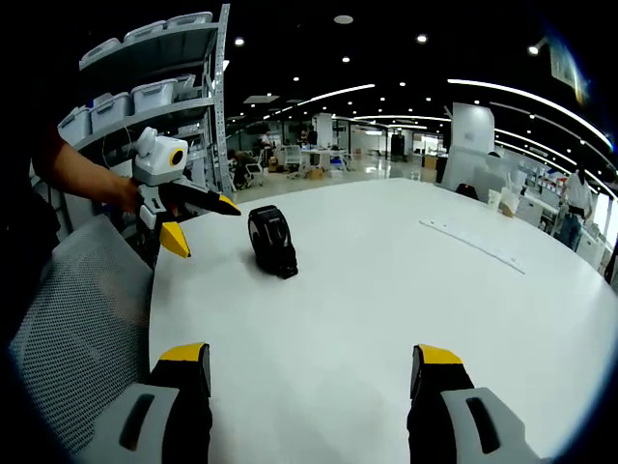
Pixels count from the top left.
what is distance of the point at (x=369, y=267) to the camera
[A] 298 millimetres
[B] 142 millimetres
[A] 298 millimetres
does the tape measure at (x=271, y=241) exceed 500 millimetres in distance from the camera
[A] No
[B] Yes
[A] No
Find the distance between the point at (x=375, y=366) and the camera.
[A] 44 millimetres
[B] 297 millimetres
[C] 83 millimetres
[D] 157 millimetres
[D] 157 millimetres
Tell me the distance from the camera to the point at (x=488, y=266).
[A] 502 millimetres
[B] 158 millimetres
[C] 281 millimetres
[C] 281 millimetres
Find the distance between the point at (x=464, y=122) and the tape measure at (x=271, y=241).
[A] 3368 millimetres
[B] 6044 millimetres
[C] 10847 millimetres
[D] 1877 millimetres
[B] 6044 millimetres
